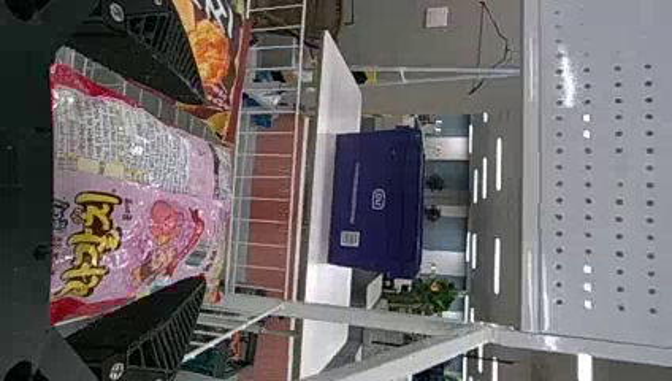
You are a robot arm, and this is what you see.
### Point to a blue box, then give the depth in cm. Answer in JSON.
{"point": [378, 183], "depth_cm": 124}

